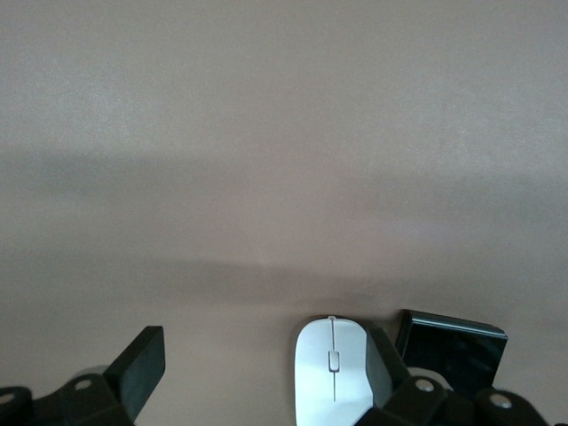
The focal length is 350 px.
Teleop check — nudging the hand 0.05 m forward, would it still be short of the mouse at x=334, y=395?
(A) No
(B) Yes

(B) Yes

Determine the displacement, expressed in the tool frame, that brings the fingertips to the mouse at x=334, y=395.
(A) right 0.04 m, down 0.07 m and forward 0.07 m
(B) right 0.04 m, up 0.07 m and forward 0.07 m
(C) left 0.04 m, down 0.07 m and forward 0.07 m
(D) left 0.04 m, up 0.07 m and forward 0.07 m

(A) right 0.04 m, down 0.07 m and forward 0.07 m

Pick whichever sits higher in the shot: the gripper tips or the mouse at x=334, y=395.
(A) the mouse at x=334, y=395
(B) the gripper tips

(B) the gripper tips

